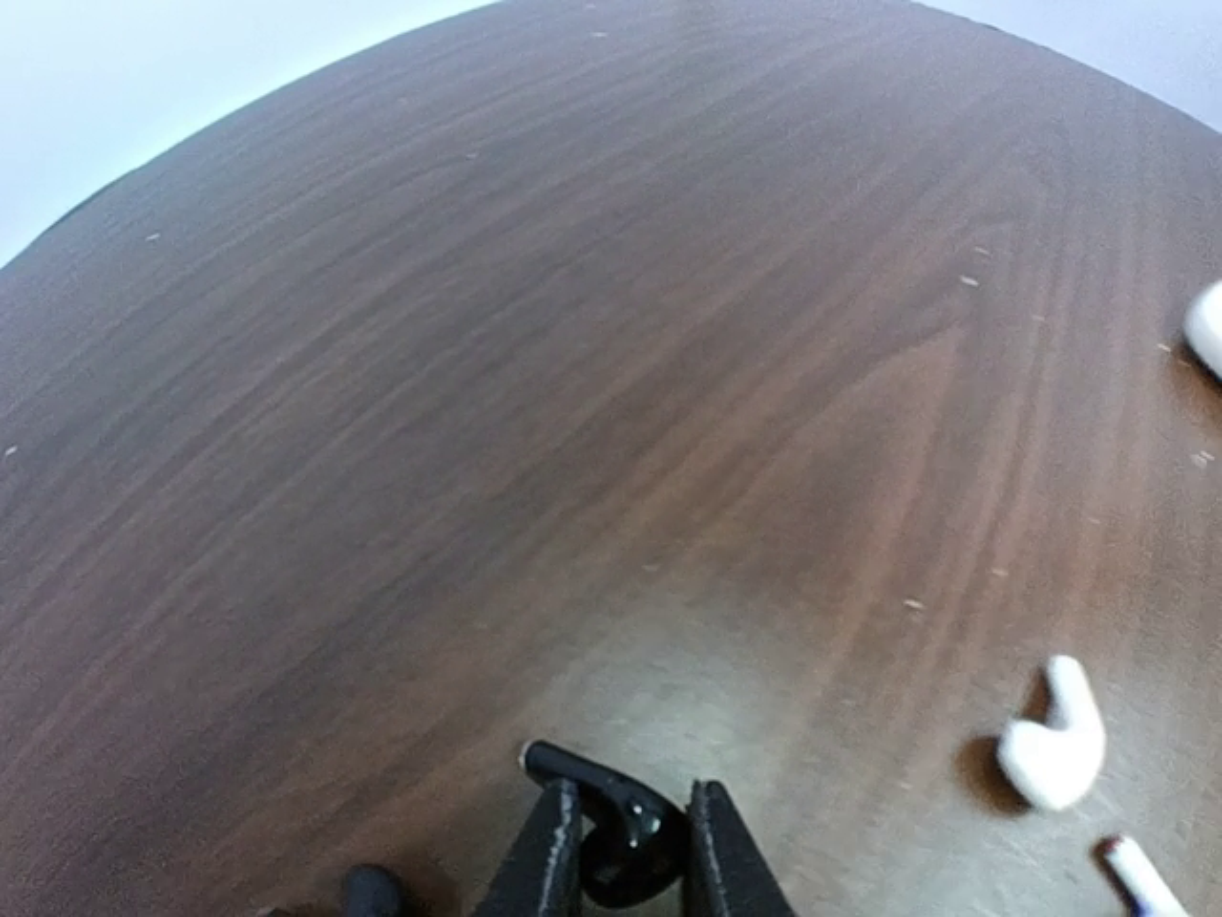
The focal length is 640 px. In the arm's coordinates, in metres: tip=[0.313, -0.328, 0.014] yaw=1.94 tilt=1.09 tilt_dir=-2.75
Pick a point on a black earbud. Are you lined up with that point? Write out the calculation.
Black earbud: at (634, 851)
Going straight down, the gripper lands at: (634, 811)
Offset right in the image ~ 0.001 m
Offset up in the image ~ -0.007 m
Image right, in the arm's axes = (cos(yaw), sin(yaw)) = (cos(1.94), sin(1.94)) = (-0.361, 0.933)
Image up, in the arm's axes = (-sin(yaw), cos(yaw)) = (-0.933, -0.361)
Move = offset right * image right + offset up * image up = 0.001 * (-0.361, 0.933) + (-0.007) * (-0.933, -0.361) = (0.006, 0.003) m
Goal = tip + move = (0.313, -0.328) + (0.006, 0.003) = (0.319, -0.325) m
Length of the move = sqrt(0.006**2 + 0.003**2) = 0.007 m
Lined up (within 0.02 m)? 0.007 < 0.02, so yes
